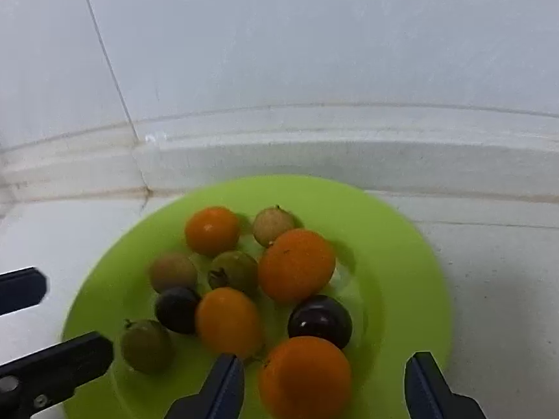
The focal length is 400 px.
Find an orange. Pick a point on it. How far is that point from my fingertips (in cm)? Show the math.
Where the fingertips would meet: pixel (327, 364), depth ≈ 12.9 cm
Orange: pixel (306, 381), depth ≈ 14.6 cm
Forward = object depth − fingertip depth = 14.6 − 12.9 = 1.7 cm
Right of the fingertips ≈ -0.8 cm
Down from the fingertips ≈ 1.2 cm
Straight-line distance = √(forward² + right² + down²) = √(1.7² + (-0.8)² + 1.2²) = 2.2 cm
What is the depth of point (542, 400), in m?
0.166
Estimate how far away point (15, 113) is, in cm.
28.6
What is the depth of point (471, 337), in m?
0.196
